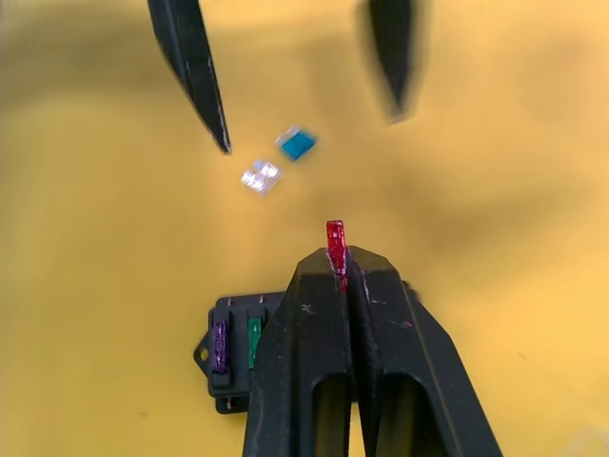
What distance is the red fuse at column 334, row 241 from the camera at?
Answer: Depth: 9.1 cm.
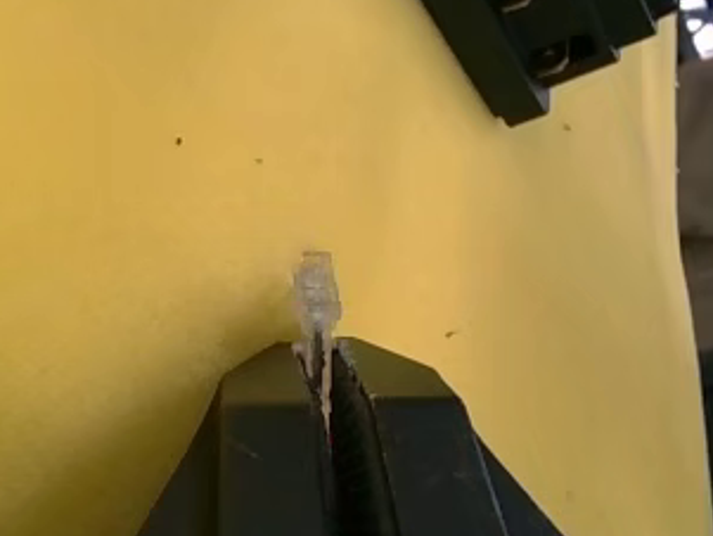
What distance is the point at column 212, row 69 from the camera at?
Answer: Depth: 11.0 cm.
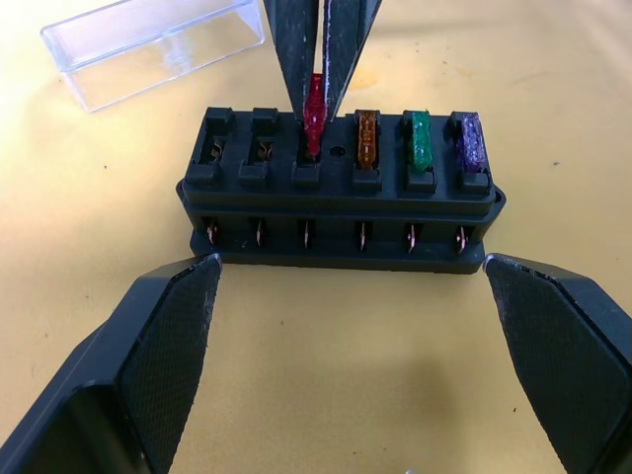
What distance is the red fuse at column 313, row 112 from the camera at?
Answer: Depth: 10.8 cm.
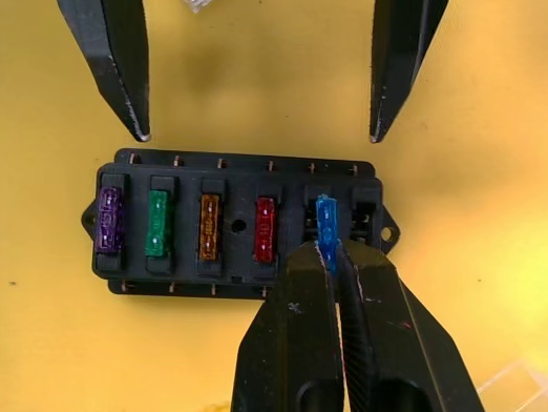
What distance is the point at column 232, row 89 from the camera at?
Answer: Depth: 15.8 cm.
